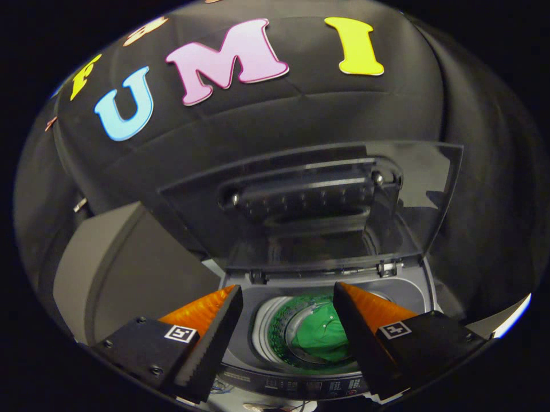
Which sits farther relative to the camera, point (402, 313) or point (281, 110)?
point (281, 110)

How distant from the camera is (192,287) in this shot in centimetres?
27.7

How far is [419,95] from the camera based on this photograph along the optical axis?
397 mm

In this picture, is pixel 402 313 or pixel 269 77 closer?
pixel 402 313

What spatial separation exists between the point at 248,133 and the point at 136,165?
20.84 inches

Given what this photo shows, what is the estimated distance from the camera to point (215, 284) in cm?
33.7

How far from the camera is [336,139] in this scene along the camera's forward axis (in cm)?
58.6

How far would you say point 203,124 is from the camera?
0.542 meters

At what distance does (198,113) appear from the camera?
50.9cm

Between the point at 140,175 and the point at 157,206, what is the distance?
20.9 centimetres

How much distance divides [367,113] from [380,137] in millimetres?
125

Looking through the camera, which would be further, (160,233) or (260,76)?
(260,76)

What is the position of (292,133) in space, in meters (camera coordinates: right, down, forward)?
(0.055, -0.282, 0.579)

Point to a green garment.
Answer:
[321, 336]

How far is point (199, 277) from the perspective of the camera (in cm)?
30.3

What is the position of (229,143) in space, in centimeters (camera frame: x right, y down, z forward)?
(-16.3, -25.2, 60.2)

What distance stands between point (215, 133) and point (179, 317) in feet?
2.064

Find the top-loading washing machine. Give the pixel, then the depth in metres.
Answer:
(409, 289), 0.215 metres

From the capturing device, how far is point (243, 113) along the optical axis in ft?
1.716
